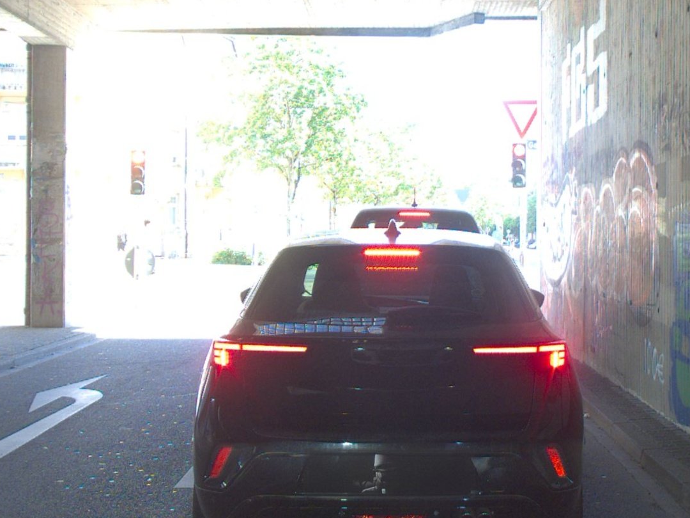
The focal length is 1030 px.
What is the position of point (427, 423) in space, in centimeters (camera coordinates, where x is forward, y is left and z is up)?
(432, -35, -65)

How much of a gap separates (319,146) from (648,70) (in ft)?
174

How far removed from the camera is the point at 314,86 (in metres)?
54.5

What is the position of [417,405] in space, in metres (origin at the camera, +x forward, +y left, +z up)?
(4.16, -0.29, -0.56)

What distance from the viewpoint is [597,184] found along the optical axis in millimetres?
11231

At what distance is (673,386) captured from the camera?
812cm

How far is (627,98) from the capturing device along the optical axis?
967cm

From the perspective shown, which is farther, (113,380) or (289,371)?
(113,380)

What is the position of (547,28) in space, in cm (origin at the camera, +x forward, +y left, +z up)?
(1507, -300, 326)

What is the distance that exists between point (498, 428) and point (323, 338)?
32.0 inches

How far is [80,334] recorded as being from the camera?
590 inches

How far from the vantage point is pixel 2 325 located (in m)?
17.3

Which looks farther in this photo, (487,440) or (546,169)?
(546,169)

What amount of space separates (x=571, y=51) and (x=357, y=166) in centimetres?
4796

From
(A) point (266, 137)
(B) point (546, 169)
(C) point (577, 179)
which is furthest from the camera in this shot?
(A) point (266, 137)

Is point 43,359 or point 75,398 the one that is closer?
point 75,398

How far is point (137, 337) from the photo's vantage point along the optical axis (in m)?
15.6

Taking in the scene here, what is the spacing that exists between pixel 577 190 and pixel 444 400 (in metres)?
8.69

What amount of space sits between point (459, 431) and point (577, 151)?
887 cm

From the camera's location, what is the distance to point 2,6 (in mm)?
13146

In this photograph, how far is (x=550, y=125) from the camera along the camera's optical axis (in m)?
14.7

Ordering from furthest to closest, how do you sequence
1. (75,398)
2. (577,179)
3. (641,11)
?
(577,179), (75,398), (641,11)

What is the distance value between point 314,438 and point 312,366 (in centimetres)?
29
